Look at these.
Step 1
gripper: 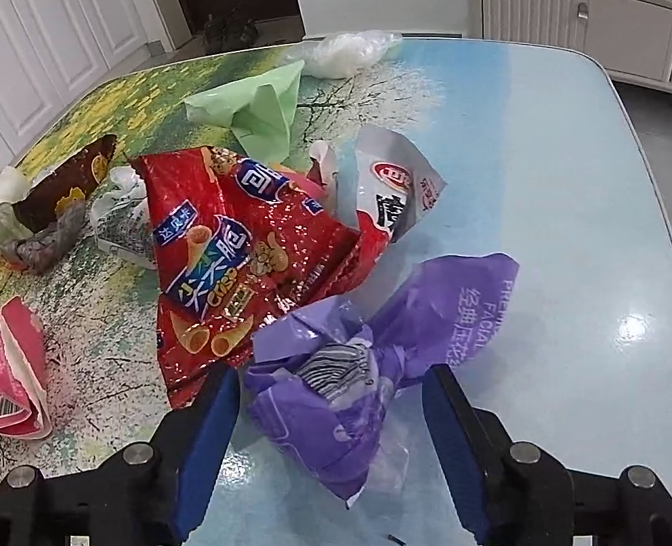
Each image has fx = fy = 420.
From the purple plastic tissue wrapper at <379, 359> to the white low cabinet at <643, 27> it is 120.4 cm.
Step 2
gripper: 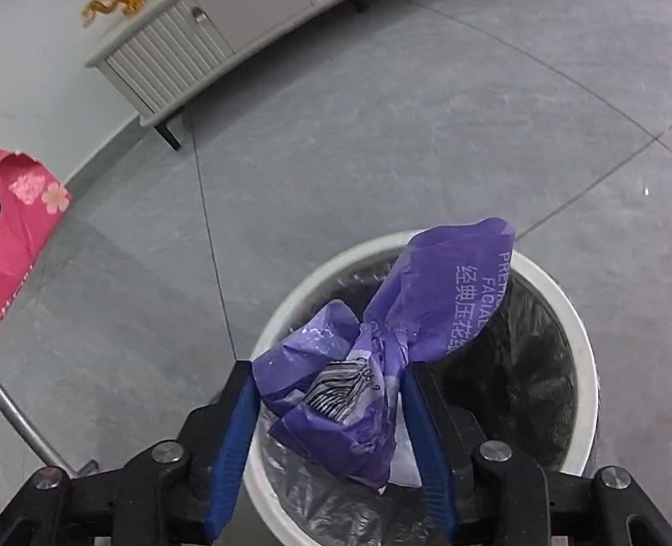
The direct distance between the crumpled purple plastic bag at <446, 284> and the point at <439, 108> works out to 73.5 cm.
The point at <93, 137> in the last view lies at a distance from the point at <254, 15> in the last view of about 79.5 cm.
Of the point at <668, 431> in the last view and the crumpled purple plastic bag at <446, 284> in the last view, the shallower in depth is the crumpled purple plastic bag at <446, 284> in the last view.
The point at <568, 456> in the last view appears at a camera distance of 18.7 cm.
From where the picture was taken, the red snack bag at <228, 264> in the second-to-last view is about 12.9 cm away.
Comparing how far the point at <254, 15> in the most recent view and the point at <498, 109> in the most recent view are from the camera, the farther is the point at <254, 15> in the most recent view.
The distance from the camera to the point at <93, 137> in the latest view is 131.3 cm.
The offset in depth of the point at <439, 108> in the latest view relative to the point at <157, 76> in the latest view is -22.4 cm.
